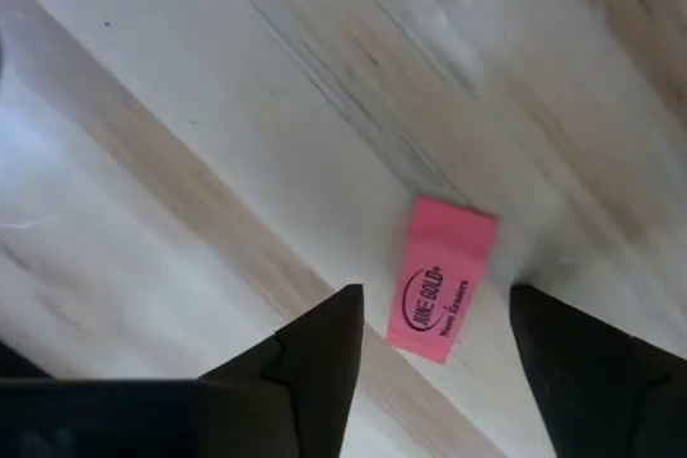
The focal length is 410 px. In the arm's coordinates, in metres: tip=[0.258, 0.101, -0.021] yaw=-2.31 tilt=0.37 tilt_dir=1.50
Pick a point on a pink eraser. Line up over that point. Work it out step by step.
Pink eraser: at (451, 233)
Spot straight below the gripper: (445, 297)
Error right in the image ≈ 0.000 m
Error up in the image ≈ 0.021 m
Image right, in the arm's axes = (cos(yaw), sin(yaw)) = (cos(-2.31), sin(-2.31)) = (-0.674, -0.739)
Image up, in the arm's axes = (-sin(yaw), cos(yaw)) = (0.739, -0.674)
Move = error right × image right + error up × image up = 0.000 × (-0.674, -0.739) + 0.021 × (0.739, -0.674) = (0.016, -0.014) m
Target = tip + move = (0.258, 0.101) + (0.016, -0.014) = (0.274, 0.087) m
Distance to move = √(0.016² + (-0.014)²) = 0.021 m
Already lined up (within 0.02 m)? 0.021 ≥ 0.02, so no
